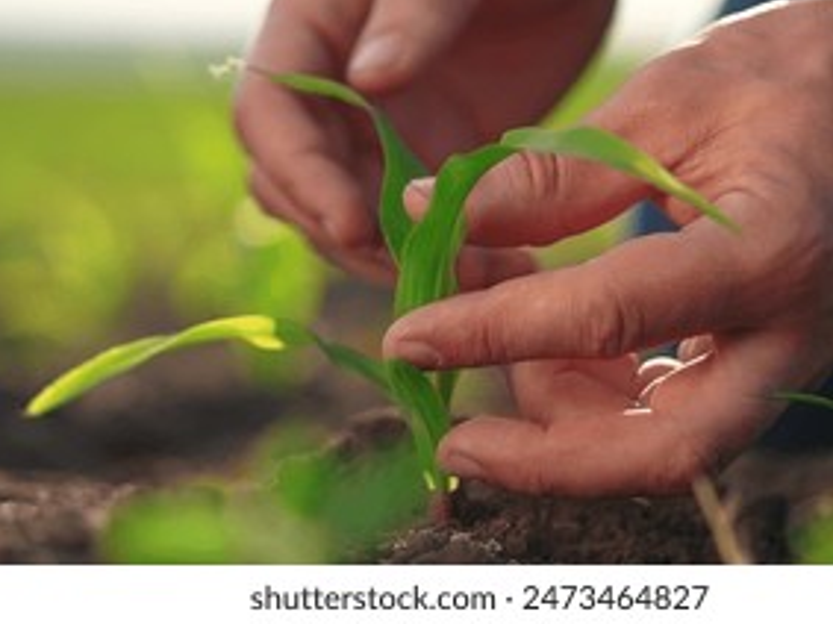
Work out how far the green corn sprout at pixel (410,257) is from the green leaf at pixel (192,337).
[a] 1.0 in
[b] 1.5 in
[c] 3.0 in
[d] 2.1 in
d
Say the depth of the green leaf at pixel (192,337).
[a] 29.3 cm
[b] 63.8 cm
b
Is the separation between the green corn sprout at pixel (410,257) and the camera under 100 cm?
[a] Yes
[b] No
a
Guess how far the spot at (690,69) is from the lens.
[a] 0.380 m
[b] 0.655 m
b
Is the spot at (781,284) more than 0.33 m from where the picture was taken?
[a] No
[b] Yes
b
